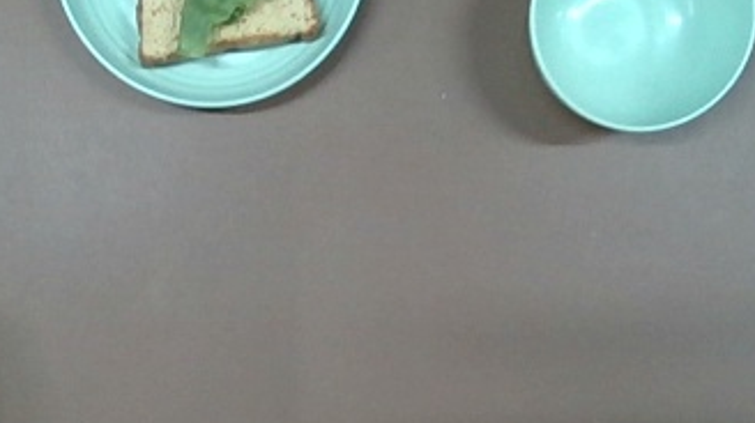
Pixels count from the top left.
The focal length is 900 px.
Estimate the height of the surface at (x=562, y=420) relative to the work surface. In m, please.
Its height is 0.000 meters.
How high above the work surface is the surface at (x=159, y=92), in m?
It's 0.018 meters up.
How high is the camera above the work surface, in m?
It's 0.597 meters up.
